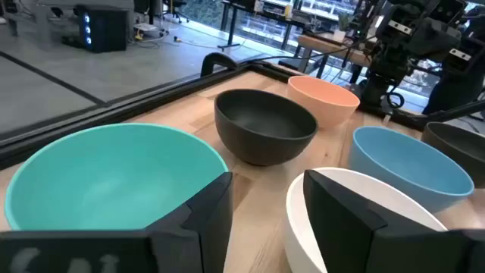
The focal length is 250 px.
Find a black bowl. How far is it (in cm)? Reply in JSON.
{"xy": [267, 126], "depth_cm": 40.5}
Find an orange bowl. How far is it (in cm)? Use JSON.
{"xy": [315, 89], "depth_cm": 56.7}
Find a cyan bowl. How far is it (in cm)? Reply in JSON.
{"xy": [114, 175], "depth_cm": 23.6}
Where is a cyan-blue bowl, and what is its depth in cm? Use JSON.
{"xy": [389, 155], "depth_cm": 39.9}
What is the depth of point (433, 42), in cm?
42.6
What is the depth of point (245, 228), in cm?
26.0
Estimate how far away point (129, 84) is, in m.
2.586
